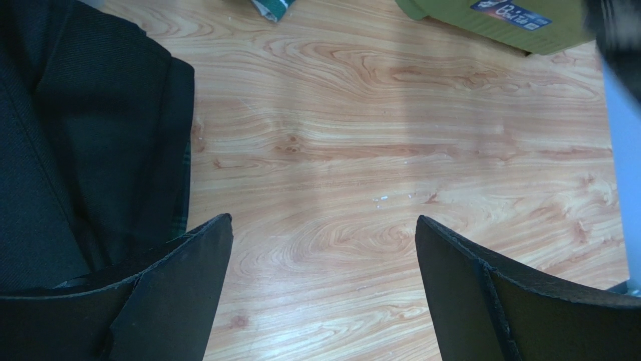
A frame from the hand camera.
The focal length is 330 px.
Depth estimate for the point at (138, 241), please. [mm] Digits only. 198
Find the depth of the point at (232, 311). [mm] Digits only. 287
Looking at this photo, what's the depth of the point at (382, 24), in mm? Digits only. 393
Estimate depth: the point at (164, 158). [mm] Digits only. 228
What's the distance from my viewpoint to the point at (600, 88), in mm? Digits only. 640
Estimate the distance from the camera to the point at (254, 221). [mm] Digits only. 302
